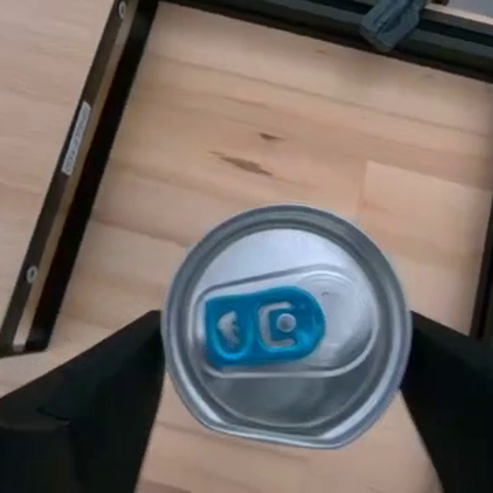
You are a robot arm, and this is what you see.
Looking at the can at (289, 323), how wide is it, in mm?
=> Close to 51 mm.
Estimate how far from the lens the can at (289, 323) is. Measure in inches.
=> Close to 3.6 in.
